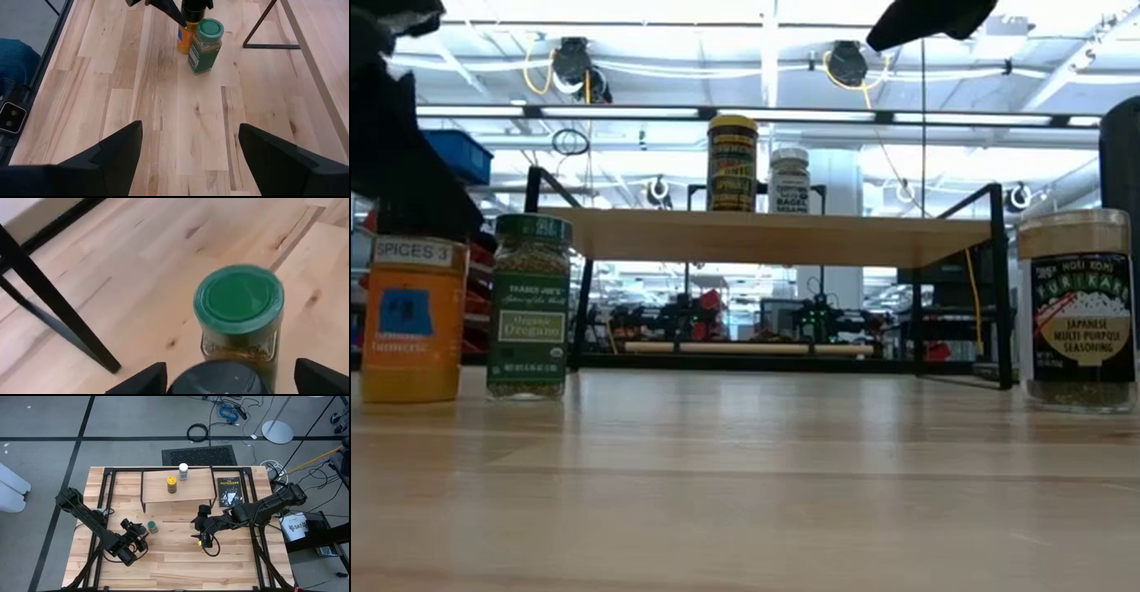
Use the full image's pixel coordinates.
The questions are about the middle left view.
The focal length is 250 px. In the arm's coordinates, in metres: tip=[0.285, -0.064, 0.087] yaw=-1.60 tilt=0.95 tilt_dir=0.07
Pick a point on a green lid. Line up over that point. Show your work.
Green lid: pixel (240, 312)
Where the gripper would land: (229, 372)
Gap right in the image ≈ 0.007 m
Gap up in the image ≈ 0.025 m
Image right, in the arm's axes = (cos(yaw), sin(yaw)) = (cos(-1.60), sin(-1.60)) = (-0.029, -1.000)
Image up, in the arm's axes = (-sin(yaw), cos(yaw)) = (1.000, -0.029)
Move = gap right × image right + gap up × image up = 0.007 × (-0.029, -1.000) + 0.025 × (1.000, -0.029) = (0.025, -0.008) m
New position = tip + move = (0.285, -0.064) + (0.025, -0.008) = (0.310, -0.072) m
Length of the move = √(0.025² + (-0.008)²) = 0.026 m
Already lined up (within 0.02 m)? 0.026 ≥ 0.02, so no
